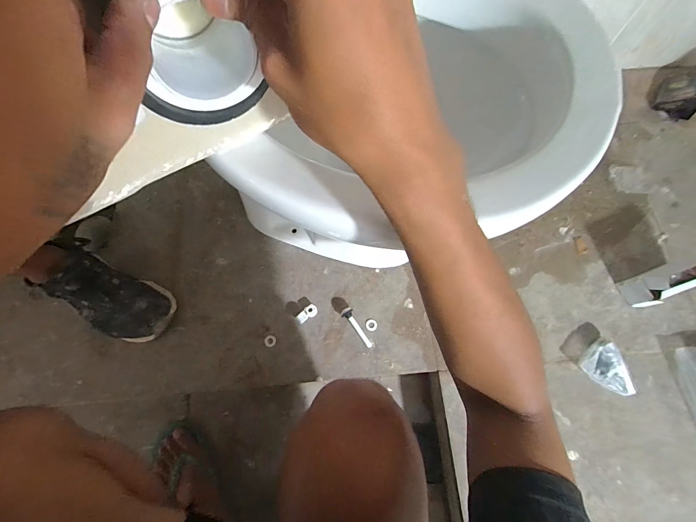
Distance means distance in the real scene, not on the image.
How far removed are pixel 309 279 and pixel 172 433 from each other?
15.20 inches

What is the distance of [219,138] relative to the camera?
0.25m

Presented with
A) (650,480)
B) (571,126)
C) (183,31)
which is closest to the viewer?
(183,31)

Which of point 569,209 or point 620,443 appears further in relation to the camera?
point 569,209

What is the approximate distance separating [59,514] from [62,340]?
394 millimetres

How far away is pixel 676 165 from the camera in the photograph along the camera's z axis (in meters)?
0.67

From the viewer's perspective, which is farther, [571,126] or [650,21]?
[650,21]

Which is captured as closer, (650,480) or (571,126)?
(571,126)

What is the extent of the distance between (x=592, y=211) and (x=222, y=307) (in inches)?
30.44

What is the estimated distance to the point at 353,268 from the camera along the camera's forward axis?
61.4 cm

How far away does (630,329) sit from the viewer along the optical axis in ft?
1.85

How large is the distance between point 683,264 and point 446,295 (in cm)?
61.0

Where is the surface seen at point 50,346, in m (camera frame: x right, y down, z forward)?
(-0.552, 0.158, 0.568)

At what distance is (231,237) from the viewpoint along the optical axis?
25.18 inches

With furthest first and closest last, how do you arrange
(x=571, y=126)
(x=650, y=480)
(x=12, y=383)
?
(x=12, y=383)
(x=650, y=480)
(x=571, y=126)

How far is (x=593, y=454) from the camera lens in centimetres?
51.7

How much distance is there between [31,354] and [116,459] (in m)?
0.41

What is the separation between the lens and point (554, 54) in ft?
0.98

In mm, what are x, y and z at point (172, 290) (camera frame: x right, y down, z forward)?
(-344, 58, 603)

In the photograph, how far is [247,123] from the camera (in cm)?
25.4

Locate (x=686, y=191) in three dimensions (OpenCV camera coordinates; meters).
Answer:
(0.703, -0.144, 0.636)

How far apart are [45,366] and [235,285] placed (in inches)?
14.32

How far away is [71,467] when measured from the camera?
30.4 centimetres
